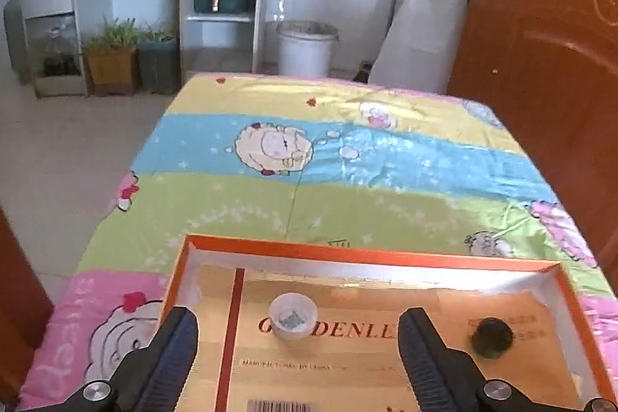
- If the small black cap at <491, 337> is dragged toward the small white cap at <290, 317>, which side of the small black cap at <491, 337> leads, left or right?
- Left.
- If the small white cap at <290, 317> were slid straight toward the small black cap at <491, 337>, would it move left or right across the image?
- Right.
